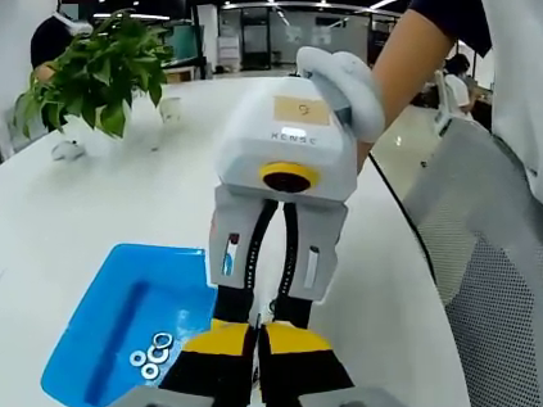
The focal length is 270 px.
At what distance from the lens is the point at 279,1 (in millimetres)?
4960

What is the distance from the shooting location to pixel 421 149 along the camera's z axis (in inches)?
103.84

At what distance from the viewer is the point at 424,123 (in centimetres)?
352.1

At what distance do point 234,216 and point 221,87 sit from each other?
128.9 centimetres

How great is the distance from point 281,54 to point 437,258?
248.34 inches

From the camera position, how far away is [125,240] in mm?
321

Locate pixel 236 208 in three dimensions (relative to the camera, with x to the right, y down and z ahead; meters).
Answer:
(-0.022, 0.003, 0.173)

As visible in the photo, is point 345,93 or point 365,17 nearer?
point 345,93

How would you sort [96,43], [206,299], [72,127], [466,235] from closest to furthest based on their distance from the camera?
[206,299] < [466,235] < [96,43] < [72,127]

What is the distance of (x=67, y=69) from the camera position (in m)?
0.393

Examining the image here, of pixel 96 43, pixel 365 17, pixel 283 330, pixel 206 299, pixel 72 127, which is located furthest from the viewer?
pixel 365 17

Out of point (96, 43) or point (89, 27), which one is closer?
point (96, 43)

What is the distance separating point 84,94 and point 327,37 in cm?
625.4

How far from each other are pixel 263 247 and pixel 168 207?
0.167 meters

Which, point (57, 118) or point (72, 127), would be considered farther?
point (72, 127)

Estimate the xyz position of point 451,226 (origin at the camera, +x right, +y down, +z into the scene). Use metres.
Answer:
(0.250, 0.032, 0.315)

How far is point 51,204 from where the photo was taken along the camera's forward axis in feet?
1.285

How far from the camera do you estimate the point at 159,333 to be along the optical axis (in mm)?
211

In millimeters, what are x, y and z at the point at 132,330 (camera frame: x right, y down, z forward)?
(-128, 120, 210)

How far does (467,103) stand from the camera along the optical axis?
1667mm

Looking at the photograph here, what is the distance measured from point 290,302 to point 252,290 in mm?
25

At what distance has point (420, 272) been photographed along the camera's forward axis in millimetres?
276
